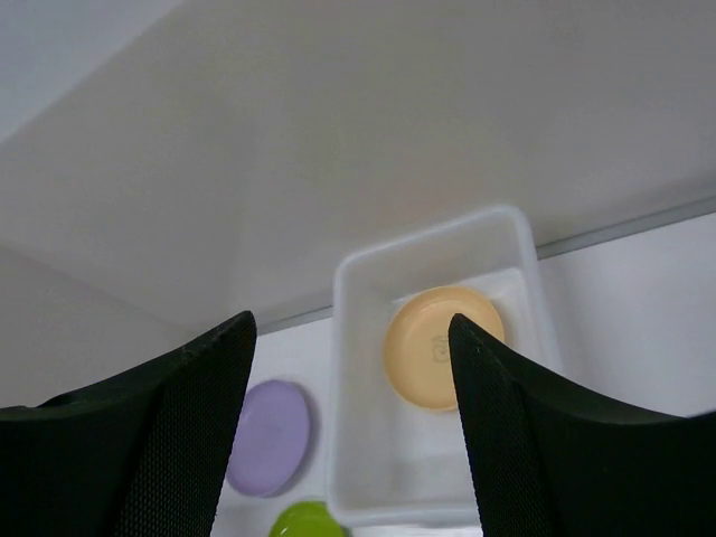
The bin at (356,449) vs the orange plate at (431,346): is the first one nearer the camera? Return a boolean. true
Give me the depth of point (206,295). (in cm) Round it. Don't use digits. eighty-five centimetres
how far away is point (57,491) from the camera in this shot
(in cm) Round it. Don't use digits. six centimetres
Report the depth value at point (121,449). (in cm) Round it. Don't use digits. seven centimetres
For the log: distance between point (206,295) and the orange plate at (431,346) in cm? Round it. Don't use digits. forty-five centimetres
